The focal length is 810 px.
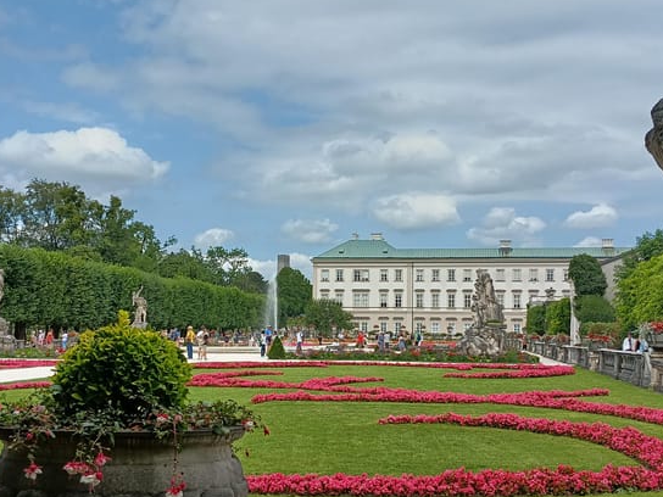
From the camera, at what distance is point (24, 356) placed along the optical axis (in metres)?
32.8

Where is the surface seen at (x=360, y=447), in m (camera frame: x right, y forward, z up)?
(0.35, 9.91, -2.47)

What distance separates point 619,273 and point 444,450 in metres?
71.5

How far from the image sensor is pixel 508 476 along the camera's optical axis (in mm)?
7681

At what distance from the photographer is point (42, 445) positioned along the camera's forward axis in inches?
98.8

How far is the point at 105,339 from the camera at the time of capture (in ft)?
9.59

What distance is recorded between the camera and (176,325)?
6006cm

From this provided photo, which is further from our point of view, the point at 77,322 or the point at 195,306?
the point at 195,306

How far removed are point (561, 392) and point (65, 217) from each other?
55.1 m

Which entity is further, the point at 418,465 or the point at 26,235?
the point at 26,235

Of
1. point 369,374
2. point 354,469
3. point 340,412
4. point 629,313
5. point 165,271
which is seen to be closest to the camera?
point 354,469

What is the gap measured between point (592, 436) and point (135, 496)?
9.37 m

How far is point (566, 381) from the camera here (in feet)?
69.6

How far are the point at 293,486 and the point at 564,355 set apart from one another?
29.5 m

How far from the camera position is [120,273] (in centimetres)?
5116

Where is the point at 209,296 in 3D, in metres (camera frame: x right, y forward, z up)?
(-10.04, 65.85, -3.96)

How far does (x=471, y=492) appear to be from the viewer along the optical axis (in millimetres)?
7424

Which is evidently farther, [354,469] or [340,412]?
[340,412]

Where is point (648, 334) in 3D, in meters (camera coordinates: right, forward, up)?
(9.86, 25.25, -2.68)

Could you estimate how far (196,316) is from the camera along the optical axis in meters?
63.2

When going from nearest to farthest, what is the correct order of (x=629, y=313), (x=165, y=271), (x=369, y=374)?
(x=369, y=374), (x=629, y=313), (x=165, y=271)

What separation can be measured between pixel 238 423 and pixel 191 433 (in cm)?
28

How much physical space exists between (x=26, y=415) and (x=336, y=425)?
31.0ft
